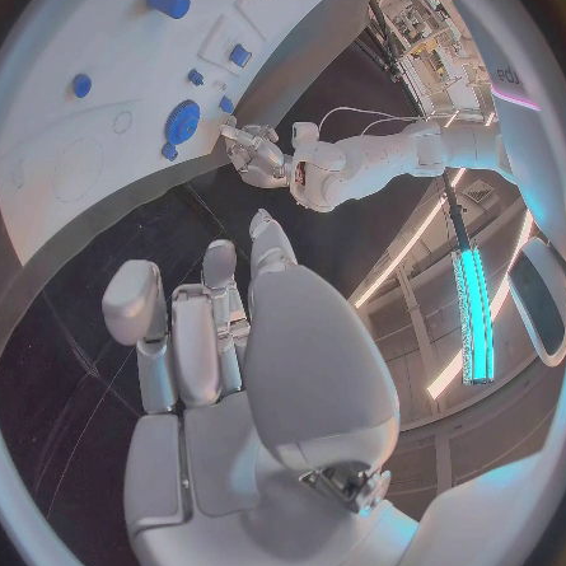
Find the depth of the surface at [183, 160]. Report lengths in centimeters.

Close to 27.9 cm.

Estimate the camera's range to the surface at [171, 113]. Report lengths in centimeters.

Around 16.0 cm.

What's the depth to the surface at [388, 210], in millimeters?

The depth is 1185 mm.

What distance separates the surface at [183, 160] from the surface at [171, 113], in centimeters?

Looks like 12.9 cm.

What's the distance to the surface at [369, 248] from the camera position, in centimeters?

Close to 127.5 cm.

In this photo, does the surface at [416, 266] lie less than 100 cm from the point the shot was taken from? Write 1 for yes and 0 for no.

0

